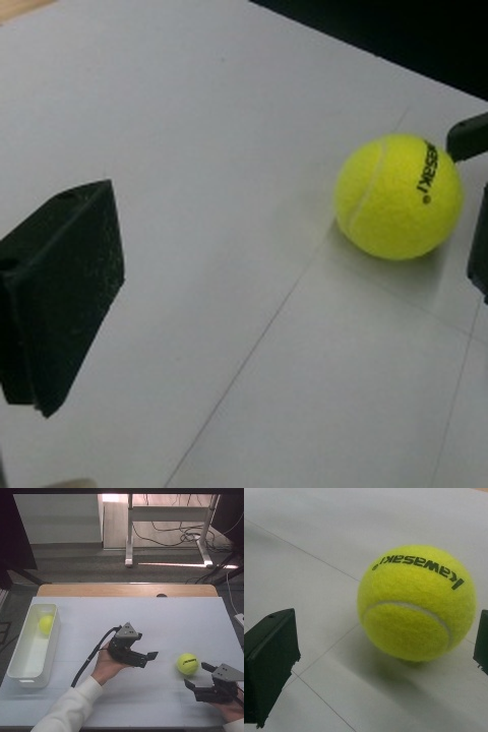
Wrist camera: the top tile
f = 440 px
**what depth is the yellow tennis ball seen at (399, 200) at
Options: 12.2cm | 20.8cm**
20.8cm

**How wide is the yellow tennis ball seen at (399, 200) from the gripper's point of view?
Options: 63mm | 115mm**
63mm

